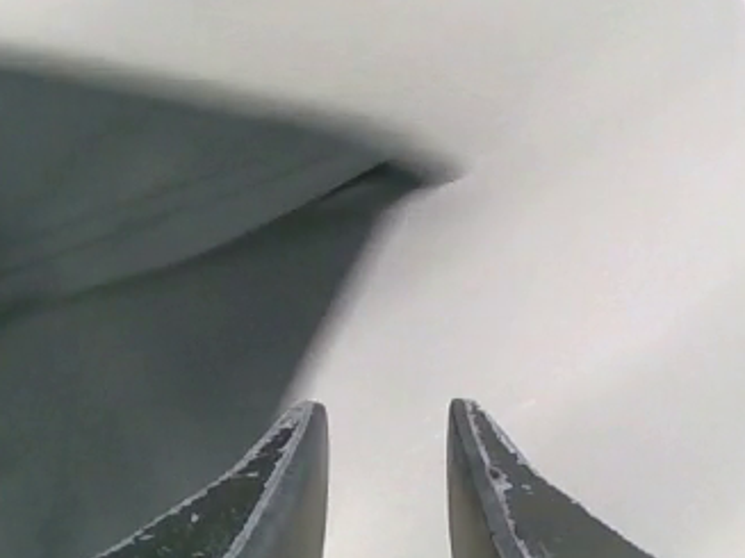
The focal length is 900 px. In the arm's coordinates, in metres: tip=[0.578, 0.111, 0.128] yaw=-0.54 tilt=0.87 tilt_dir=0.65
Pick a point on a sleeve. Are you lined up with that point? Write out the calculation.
Sleeve: at (21, 276)
Going straight down, the gripper lands at: (238, 349)
Gap right in the picture ≈ -0.054 m
Gap up in the picture ≈ 0.020 m
Picture right, in the arm's axes = (cos(yaw), sin(yaw)) = (cos(-0.54), sin(-0.54)) = (0.858, -0.514)
Picture up, in the arm's axes = (-sin(yaw), cos(yaw)) = (0.514, 0.858)
Move = gap right * picture right + gap up * picture up = -0.054 * (0.858, -0.514) + 0.020 * (0.514, 0.858) = (-0.036, 0.045) m
Goal = tip + move = (0.578, 0.111) + (-0.036, 0.045) = (0.542, 0.156) m
Distance to move = sqrt((-0.036)^2 + 0.045^2) = 0.058 m
Lined up (within 0.02 m)? 0.058 >= 0.02, so no
